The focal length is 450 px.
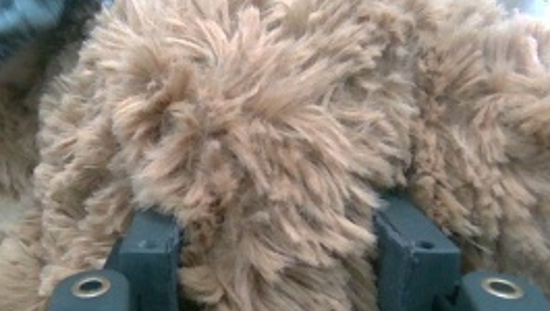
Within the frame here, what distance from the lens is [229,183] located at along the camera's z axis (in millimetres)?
80

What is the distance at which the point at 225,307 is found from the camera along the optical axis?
0.252ft

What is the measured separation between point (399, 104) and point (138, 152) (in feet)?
0.169

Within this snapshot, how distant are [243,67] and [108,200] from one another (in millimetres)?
38

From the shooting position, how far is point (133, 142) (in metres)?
0.085

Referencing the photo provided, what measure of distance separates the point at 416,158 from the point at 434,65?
1.9cm

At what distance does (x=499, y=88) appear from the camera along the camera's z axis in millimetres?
93

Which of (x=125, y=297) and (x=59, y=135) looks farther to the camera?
(x=59, y=135)

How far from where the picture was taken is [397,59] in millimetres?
94

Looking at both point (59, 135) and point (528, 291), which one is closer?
point (528, 291)

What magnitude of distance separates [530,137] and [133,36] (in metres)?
0.080

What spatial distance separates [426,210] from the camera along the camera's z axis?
90mm

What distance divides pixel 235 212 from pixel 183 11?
0.147ft

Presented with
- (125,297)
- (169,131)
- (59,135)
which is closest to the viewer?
(125,297)

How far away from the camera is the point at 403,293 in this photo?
0.244 feet

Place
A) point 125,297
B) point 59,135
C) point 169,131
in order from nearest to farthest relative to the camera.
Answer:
point 125,297 → point 169,131 → point 59,135

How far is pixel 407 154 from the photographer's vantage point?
0.090 meters

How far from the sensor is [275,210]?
8.0 cm

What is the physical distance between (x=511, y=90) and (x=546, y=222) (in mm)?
26

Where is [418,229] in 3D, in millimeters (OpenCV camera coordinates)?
(24, 13, 79)

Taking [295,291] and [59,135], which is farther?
[59,135]

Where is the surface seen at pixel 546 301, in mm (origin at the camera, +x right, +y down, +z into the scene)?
(39, 21, 67)

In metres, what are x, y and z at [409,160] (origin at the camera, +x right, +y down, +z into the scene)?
(0.026, 0.001, 0.091)
